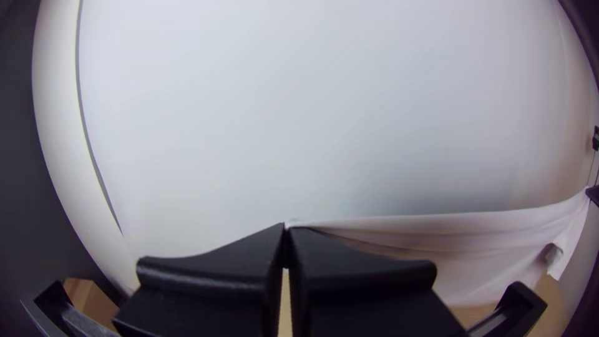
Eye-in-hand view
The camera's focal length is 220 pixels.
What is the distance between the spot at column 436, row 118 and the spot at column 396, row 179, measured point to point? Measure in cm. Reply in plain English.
About 15.3 cm, straight-line.
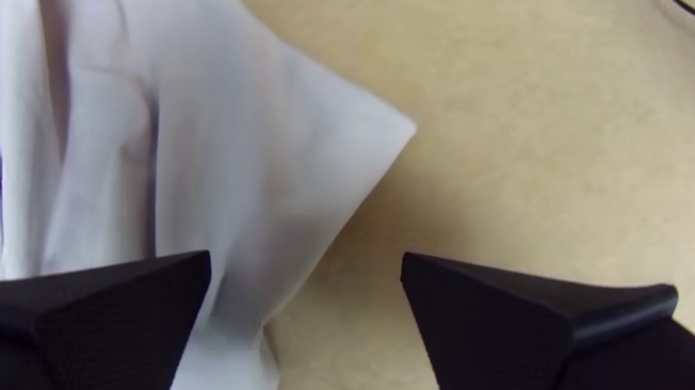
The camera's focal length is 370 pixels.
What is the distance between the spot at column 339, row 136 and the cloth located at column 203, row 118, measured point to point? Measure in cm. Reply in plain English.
About 6.5 cm, straight-line.
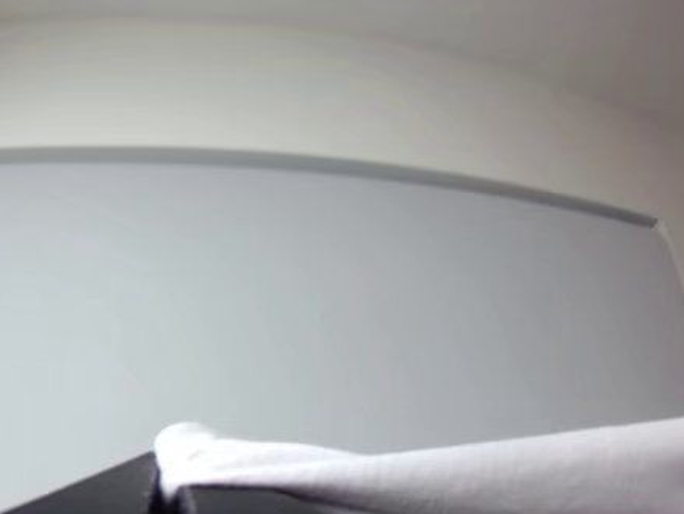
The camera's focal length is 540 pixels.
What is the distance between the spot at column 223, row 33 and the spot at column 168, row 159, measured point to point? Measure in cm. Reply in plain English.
About 41.2 cm, straight-line.
